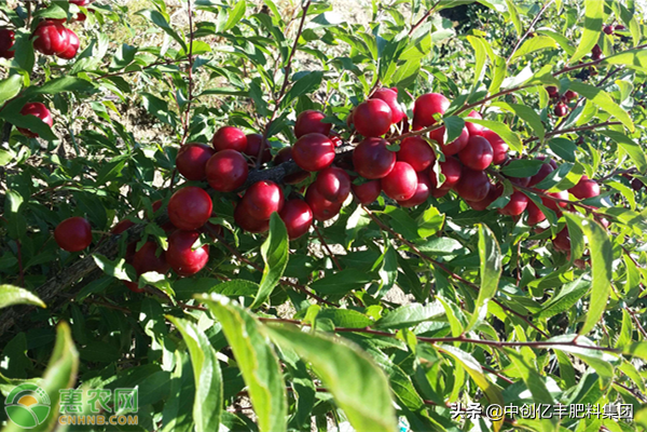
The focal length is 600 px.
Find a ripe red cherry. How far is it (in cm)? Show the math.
Location: (186, 253)
Endpoints: (176, 231), (194, 273)
Size in the image = √((194 - 176)² + (273 - 231)²) = 46 px
Physical size ≈ 2.3 cm
Distance = focal length · physical size / size in the image = 600 · 2.3 / 46 = 30.0 cm
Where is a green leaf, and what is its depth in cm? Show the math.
Location: (486, 271)
Endpoints: (470, 329), (491, 230)
Size in the image = √((491 - 470)² + (329 - 230)²) = 101 px
Physical size ≈ 4.2 cm
Distance = focal length · physical size / size in the image = 600 · 4.2 / 101 = 25.0 cm
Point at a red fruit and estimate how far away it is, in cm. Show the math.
Location: (190, 207)
Endpoints: (171, 223), (208, 194)
Size in the image = √((208 - 171)² + (223 - 194)²) = 47 px
Physical size ≈ 2.2 cm
Distance = focal length · physical size / size in the image = 600 · 2.2 / 47 = 28.1 cm
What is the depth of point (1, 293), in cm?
18.7
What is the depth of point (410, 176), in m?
0.31
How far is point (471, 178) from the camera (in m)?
0.34
